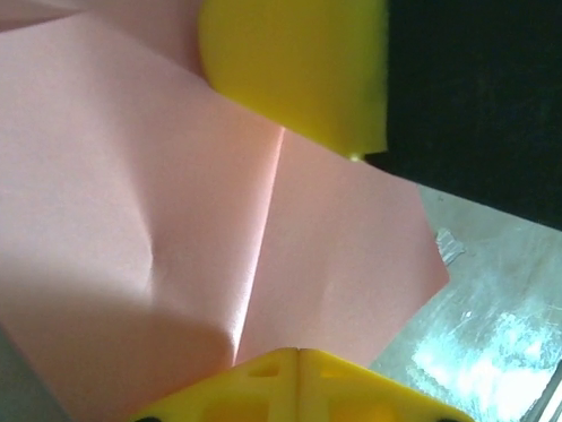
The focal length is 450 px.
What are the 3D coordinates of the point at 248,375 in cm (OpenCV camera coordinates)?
(-0.6, 2.9, 7.8)

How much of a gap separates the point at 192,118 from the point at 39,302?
41mm

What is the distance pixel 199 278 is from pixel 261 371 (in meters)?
0.022

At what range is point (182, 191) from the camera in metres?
0.085

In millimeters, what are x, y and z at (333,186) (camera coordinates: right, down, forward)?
(13, -6, 109)

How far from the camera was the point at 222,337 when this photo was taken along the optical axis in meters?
0.093

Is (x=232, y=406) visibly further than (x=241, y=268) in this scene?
No

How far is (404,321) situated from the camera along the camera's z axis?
13.1 centimetres

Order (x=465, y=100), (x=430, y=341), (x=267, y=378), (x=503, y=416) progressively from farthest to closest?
(x=503, y=416) > (x=430, y=341) > (x=267, y=378) > (x=465, y=100)

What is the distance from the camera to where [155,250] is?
3.25 inches

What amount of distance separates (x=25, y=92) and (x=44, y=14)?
1.3cm

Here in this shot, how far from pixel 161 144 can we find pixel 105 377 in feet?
0.139

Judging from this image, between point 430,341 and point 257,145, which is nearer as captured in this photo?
point 257,145

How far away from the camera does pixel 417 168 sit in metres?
0.060

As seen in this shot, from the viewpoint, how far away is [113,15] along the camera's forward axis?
7.5 centimetres

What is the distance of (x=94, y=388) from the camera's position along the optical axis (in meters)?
0.078

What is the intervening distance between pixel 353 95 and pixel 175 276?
1.92 inches

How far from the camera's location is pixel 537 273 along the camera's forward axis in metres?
0.186

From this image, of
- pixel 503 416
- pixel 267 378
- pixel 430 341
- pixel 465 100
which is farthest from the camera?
pixel 503 416

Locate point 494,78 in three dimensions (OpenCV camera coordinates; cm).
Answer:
(2.7, -1.6, 5.4)

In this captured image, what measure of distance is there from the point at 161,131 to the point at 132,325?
0.116ft

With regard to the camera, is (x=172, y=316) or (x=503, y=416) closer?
(x=172, y=316)

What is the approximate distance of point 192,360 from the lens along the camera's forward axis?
8.9 cm
